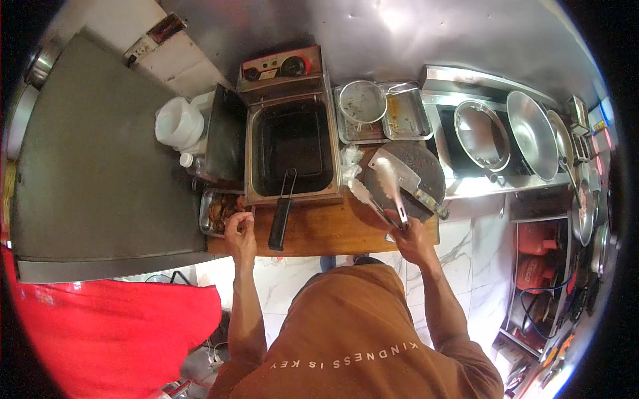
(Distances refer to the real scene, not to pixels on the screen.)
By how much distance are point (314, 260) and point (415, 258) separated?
3.855 ft

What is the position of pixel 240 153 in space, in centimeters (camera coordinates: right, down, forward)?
(-24.1, -15.2, 66.8)

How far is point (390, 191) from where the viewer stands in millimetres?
354

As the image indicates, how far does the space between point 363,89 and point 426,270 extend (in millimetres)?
659

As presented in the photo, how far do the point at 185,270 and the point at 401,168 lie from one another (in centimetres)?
188.3

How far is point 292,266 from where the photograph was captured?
4.649 feet

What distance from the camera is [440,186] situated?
58.0 cm

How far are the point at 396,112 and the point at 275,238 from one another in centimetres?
62.5

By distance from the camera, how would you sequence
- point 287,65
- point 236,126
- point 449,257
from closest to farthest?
point 287,65 → point 236,126 → point 449,257

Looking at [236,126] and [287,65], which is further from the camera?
[236,126]

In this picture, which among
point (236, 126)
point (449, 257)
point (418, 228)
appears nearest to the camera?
point (418, 228)

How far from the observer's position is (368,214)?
2.174 feet

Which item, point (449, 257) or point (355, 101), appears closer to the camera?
point (355, 101)

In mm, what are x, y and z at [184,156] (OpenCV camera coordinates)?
(-363, -116, 504)

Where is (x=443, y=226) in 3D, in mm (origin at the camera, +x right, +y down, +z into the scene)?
(986, 222, 1283)

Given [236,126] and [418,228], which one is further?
[236,126]

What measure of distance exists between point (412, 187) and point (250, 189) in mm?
497

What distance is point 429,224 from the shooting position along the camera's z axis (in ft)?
2.026

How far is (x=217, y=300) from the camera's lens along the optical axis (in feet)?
2.797

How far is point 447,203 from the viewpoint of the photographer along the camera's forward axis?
4.305ft

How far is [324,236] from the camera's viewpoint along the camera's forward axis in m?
0.692

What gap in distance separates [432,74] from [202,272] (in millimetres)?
2053

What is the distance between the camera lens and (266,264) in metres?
1.436
